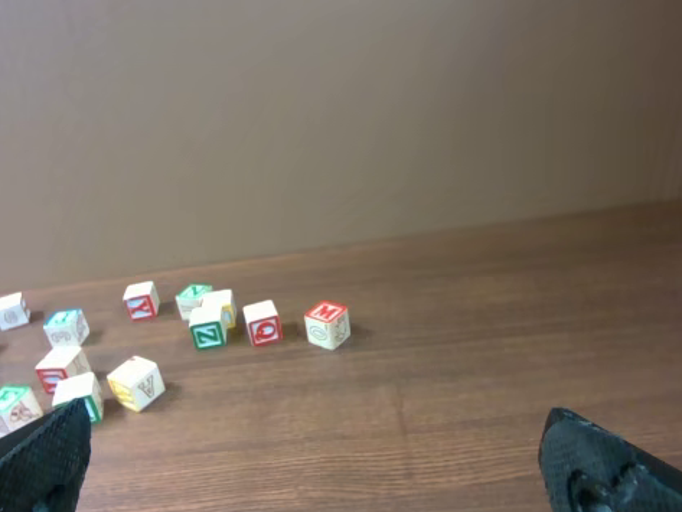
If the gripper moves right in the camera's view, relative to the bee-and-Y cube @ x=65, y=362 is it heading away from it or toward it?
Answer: away from it
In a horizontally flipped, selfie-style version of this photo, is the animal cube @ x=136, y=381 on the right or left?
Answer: right
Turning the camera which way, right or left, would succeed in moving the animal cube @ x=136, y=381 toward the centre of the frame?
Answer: left
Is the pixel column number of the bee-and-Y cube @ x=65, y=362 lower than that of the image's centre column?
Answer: yes
